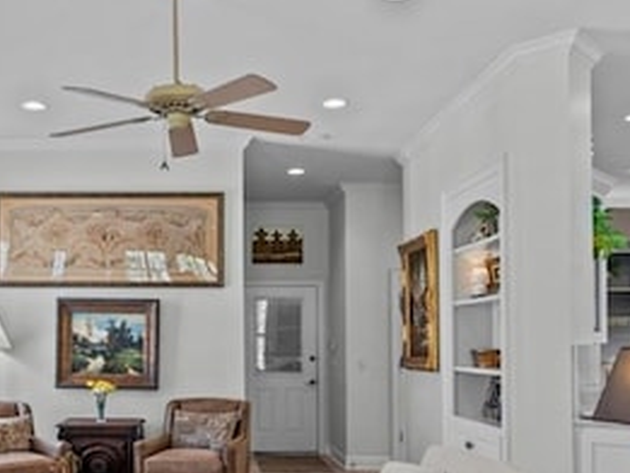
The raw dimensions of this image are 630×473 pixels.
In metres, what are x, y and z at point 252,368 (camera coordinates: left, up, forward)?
(0.73, -1.50, 8.33)

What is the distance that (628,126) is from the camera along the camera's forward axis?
6270mm

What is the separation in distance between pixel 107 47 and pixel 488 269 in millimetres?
2656

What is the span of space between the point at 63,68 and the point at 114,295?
202cm

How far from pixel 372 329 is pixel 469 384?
2356 mm

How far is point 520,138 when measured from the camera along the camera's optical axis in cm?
452

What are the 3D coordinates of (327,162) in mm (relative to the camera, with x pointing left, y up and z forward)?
(-64, 629, 6954)

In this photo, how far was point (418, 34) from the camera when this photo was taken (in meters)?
4.25

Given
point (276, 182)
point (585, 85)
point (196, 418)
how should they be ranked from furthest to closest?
1. point (276, 182)
2. point (196, 418)
3. point (585, 85)

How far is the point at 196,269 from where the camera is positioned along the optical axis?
232 inches

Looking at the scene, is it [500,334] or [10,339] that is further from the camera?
[10,339]

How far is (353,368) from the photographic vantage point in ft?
25.1

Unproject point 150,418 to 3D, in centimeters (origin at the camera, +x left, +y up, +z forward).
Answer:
(132, -146, 574)

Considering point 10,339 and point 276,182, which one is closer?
point 10,339

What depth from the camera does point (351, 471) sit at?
7337 mm

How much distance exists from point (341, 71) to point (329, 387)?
4.51m

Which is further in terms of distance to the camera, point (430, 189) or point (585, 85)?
point (430, 189)

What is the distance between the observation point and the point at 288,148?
6.42 m

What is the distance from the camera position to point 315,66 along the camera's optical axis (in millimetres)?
4603

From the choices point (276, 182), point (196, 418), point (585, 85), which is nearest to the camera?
point (585, 85)

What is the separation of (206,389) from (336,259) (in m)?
2.74

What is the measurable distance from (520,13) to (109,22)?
2019mm

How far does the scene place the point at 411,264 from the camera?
252 inches
